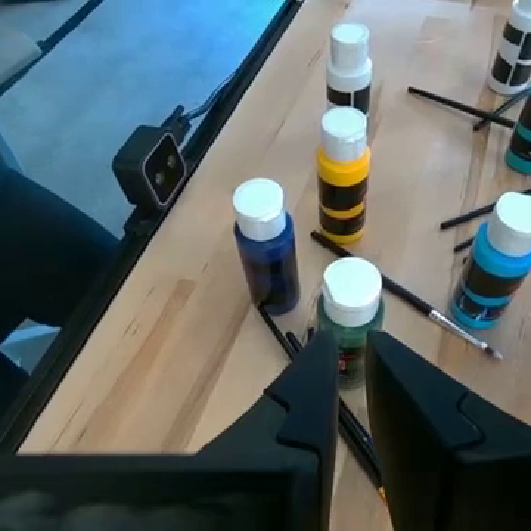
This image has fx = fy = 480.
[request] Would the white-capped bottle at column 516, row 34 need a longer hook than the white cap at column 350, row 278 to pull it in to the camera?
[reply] yes
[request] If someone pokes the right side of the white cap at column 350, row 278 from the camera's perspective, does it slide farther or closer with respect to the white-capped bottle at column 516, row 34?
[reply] farther
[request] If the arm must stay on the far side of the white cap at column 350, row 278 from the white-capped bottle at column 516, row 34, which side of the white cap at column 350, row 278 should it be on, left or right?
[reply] left
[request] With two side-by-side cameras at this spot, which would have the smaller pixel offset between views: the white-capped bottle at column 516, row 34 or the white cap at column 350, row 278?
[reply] the white-capped bottle
